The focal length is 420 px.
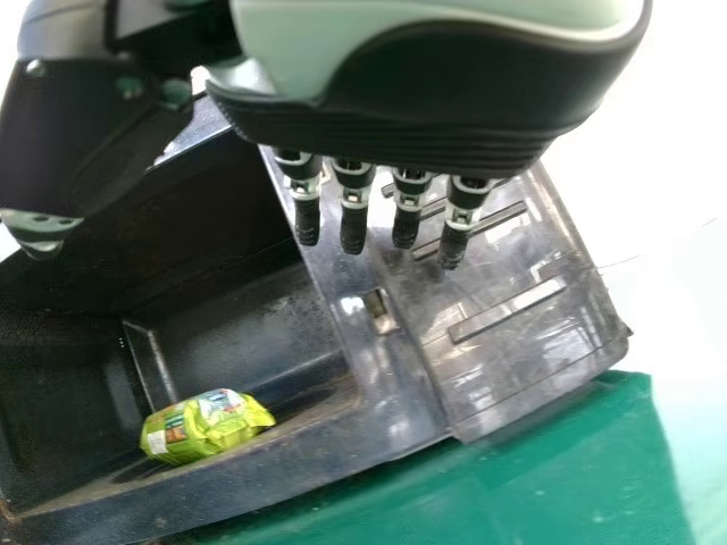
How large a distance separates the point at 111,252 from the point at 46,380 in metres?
0.159

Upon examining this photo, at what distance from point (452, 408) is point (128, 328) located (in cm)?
49.5

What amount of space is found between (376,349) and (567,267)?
110 mm

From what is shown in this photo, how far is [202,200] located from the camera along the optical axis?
342mm

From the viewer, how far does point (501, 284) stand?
0.200 m

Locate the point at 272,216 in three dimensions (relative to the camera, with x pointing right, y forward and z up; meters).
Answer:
(-0.113, 0.433, 0.032)

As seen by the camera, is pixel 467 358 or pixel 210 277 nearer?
pixel 467 358

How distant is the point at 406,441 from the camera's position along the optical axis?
21.0 cm

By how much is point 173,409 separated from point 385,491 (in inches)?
7.00

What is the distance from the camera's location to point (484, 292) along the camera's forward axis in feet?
0.657

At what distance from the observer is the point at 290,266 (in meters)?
0.541

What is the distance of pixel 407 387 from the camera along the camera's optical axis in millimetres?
216

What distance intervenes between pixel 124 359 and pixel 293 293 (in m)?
0.250

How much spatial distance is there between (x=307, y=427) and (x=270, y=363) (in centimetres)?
32.1

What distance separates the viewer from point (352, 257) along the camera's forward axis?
0.757ft

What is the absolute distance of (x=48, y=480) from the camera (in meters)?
0.256

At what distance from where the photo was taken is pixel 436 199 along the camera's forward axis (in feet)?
0.685

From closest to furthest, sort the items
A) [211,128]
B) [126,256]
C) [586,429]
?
[586,429] < [211,128] < [126,256]

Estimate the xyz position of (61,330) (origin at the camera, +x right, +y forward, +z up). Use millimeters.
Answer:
(-357, 377, -96)

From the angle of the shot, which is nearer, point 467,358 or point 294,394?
point 467,358

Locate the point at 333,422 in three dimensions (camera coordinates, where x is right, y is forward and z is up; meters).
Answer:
(-0.024, 0.213, -0.096)

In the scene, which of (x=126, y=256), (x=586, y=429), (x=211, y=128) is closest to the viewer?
(x=586, y=429)

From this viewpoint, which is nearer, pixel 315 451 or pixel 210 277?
pixel 315 451
